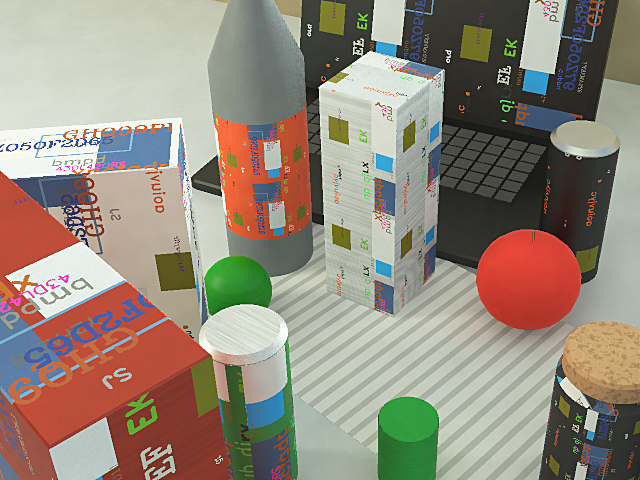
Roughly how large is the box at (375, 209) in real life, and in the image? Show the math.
Real size ≈ 20.5 cm
Edges: (370, 308), (383, 54)
Size in pixels = √((383 − 370)² + (308 − 54)²) = 254 px
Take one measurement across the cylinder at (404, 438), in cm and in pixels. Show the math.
Real size ≈ 3.7 cm
Edges: (378, 438), (437, 438)
Size in pixels = 437 − 378 = 59 px
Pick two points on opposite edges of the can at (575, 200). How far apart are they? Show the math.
Real size ≈ 5.1 cm
Edges: (543, 195), (608, 206)
Size in pixels = √((608 − 543)² + (206 − 195)²) = 66 px
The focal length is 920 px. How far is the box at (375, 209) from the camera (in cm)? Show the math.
Depth = focal length × real size ÷ size in pixels = 920 × 20.5 ÷ 254 = 74.3 cm
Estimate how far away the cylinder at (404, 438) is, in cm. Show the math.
Depth = focal length × real size ÷ size in pixels = 920 × 3.7 ÷ 59 = 57.7 cm
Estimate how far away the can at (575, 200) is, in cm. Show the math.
Depth = focal length × real size ÷ size in pixels = 920 × 5.1 ÷ 66 = 71.1 cm
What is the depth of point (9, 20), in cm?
128.9
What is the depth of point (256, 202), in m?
0.757
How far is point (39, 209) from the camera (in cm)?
39.5
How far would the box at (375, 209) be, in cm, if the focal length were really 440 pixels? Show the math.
Depth = focal length × real size ÷ size in pixels = 440 × 20.5 ÷ 254 = 35.5 cm
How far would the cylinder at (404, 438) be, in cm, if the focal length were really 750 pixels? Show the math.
Depth = focal length × real size ÷ size in pixels = 750 × 3.7 ÷ 59 = 47.0 cm
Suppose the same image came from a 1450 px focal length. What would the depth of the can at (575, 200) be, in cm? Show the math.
Depth = focal length × real size ÷ size in pixels = 1450 × 5.1 ÷ 66 = 112.0 cm
